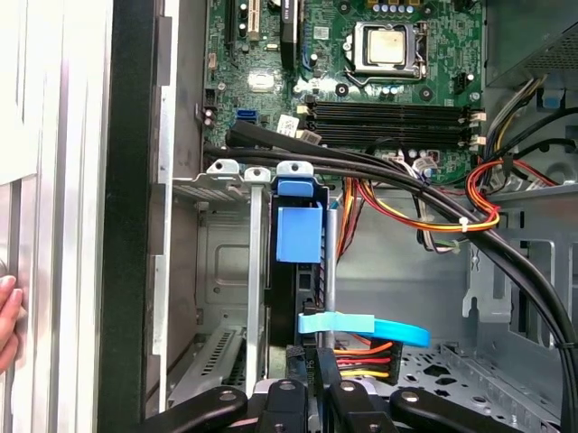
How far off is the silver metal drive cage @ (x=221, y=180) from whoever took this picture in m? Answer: 0.183 m
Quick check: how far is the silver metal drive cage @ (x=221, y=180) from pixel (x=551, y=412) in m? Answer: 0.243 m
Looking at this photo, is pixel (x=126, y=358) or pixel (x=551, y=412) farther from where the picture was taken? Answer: pixel (x=551, y=412)
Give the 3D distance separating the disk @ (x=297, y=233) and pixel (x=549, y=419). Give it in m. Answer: 0.182 m
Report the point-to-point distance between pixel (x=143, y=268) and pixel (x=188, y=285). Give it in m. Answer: 0.141 m
